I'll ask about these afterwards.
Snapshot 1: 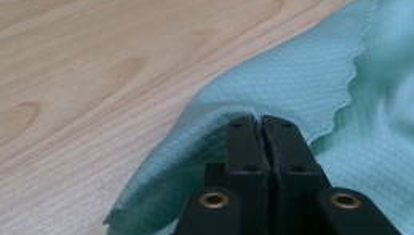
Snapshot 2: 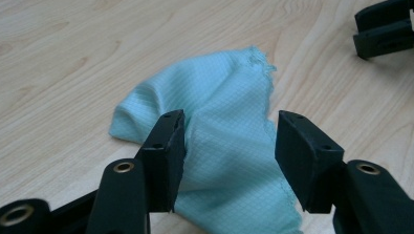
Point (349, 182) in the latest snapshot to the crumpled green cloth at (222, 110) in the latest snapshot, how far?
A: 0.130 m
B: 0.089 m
B
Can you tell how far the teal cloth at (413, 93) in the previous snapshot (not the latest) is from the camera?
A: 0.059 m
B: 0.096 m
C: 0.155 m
C
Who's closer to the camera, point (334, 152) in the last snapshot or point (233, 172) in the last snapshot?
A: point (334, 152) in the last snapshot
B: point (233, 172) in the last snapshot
A
